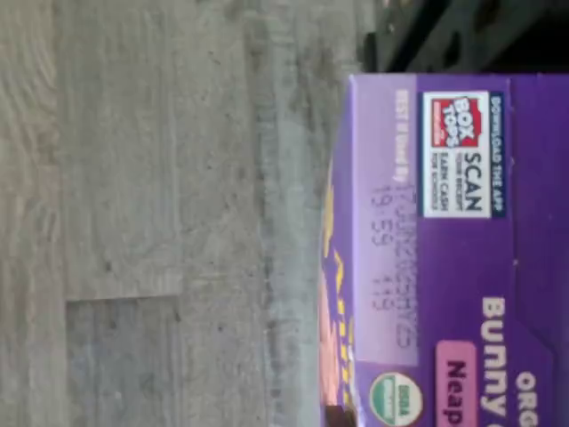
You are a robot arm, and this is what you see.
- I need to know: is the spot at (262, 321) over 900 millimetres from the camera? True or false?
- false
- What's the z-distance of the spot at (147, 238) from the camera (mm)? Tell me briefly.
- Roughly 396 millimetres from the viewpoint.
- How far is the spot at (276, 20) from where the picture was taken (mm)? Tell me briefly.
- 407 millimetres, roughly.
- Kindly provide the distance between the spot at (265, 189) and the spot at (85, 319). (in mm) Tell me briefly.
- That's roughly 162 millimetres.
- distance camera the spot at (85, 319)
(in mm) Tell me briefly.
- Roughly 393 millimetres from the viewpoint.
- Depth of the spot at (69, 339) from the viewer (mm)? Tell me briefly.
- 392 millimetres.
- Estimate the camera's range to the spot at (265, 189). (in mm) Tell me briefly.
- About 401 millimetres.
